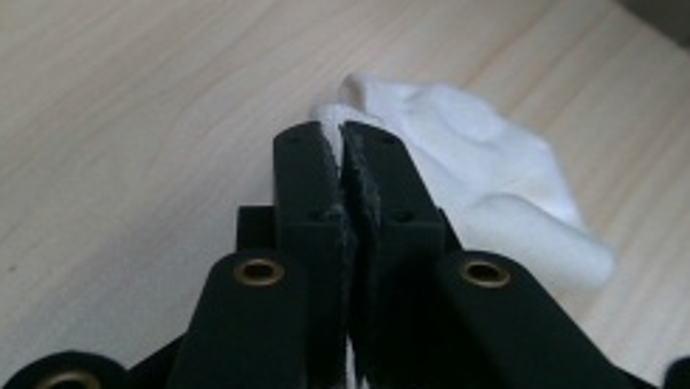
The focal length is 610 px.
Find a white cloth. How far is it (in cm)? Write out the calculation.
Pixel: (488, 167)
Endpoints: (342, 85), (611, 265)
Size in pixels = sqrt((611 - 342)^2 + (265 - 85)^2) = 324 px
Real size ≈ 8.3 cm
Depth = focal length * real size / size in pixels = 610 * 8.3 / 324 = 15.6 cm
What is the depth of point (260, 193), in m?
0.163
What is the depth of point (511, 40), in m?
0.193
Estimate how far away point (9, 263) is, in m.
0.150
